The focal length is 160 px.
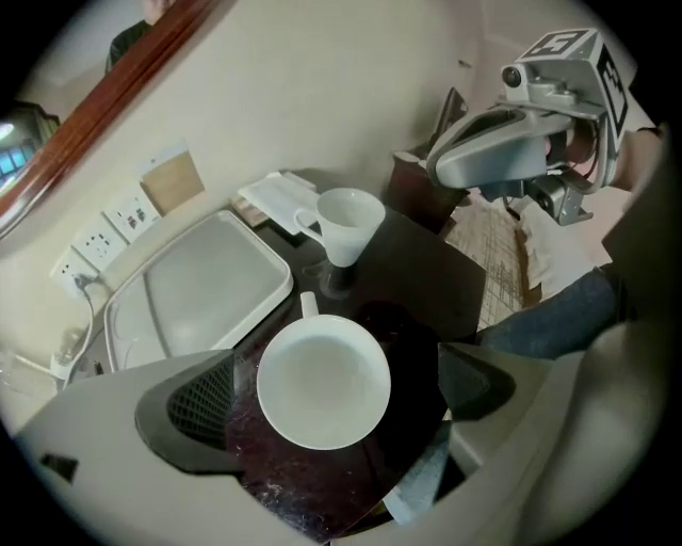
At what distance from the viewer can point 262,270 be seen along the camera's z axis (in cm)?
22.1

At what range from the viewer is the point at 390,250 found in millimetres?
272

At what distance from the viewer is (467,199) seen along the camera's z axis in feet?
2.314

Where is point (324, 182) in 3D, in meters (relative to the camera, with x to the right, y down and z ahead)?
(-0.034, -0.230, 0.388)

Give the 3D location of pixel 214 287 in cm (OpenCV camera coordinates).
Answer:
(-17.6, 2.4, 19.7)

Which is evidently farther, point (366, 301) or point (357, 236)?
point (366, 301)

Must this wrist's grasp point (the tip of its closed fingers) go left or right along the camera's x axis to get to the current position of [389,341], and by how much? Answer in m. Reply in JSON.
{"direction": "right", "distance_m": 0.056}

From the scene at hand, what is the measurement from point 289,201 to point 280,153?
0.184m

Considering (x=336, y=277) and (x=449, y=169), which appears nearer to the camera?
(x=449, y=169)

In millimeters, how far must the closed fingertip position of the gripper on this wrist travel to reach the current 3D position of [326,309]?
97

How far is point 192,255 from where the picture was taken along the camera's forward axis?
22.0 centimetres

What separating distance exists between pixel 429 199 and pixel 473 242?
4.104 ft

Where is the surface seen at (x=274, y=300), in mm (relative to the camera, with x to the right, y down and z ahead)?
(-79, 37, 192)

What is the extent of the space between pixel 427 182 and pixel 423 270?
79.8 centimetres

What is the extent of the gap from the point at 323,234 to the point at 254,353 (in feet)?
0.554

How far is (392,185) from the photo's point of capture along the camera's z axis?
3.107ft

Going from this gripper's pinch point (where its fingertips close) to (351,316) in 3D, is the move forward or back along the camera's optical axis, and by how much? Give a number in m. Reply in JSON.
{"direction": "forward", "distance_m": 0.092}

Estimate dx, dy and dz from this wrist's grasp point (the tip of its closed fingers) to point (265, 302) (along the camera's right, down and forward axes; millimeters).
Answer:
(-93, -16, 70)

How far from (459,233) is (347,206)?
79.35 inches

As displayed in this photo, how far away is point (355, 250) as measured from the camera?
204 millimetres

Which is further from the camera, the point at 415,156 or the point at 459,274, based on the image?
the point at 415,156

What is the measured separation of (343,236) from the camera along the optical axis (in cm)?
17.6

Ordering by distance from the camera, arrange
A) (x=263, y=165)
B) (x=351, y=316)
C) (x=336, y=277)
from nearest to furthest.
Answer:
(x=351, y=316) → (x=336, y=277) → (x=263, y=165)

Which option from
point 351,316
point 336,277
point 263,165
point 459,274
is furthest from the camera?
point 263,165

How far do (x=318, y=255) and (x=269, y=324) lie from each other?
126 mm

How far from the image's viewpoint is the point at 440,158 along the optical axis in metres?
0.078

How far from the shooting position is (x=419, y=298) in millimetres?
223
